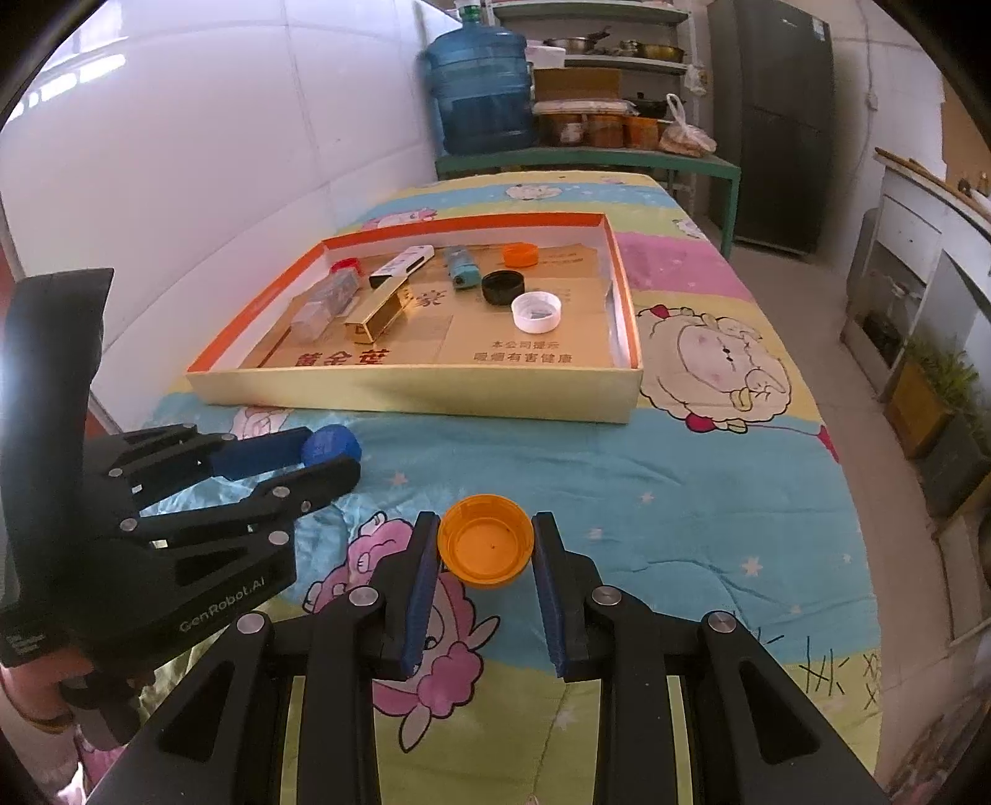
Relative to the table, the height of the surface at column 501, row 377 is 0.028 m.
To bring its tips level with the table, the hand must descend 0.020 m.
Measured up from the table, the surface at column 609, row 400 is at 0.017 m.
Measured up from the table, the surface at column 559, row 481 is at 0.000 m.
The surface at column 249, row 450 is 0.031 m above the table.
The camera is 0.139 m above the table.
